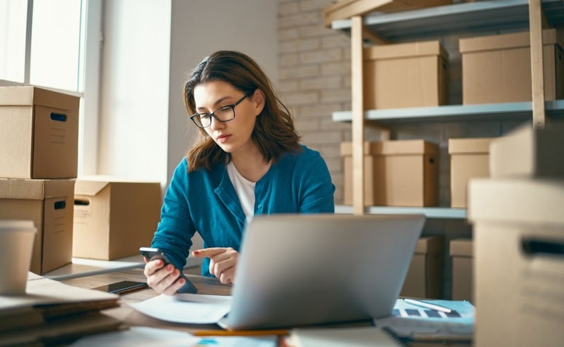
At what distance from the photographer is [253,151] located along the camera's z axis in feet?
5.56

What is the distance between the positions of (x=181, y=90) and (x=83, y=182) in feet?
2.00

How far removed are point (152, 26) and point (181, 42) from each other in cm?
14

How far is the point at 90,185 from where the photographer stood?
197 cm

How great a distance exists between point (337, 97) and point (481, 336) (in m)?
2.35

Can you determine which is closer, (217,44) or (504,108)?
(504,108)

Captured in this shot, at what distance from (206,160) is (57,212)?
54 cm

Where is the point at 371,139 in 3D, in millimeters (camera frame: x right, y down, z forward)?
(465, -175, 2748)

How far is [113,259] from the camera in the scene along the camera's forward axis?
2008 mm

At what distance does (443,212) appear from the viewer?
7.11ft

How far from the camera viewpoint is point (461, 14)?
2.26 m

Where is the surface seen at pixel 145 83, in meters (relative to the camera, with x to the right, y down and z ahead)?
(-0.61, -0.40, 2.33)

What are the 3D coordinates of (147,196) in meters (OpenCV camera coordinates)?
(-0.55, 0.09, 2.18)

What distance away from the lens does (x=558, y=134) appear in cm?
52

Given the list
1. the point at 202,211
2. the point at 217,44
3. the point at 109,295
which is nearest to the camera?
the point at 109,295

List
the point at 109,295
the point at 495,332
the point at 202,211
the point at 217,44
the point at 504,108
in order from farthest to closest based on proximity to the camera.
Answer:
the point at 217,44 → the point at 504,108 → the point at 202,211 → the point at 109,295 → the point at 495,332

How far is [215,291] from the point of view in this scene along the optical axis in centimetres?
118

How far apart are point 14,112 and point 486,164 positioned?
1.73 metres

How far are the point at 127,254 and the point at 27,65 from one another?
0.84 m

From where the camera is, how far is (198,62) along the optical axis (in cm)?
245

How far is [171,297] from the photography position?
3.56 ft

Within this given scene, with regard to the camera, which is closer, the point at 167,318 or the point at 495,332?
the point at 495,332
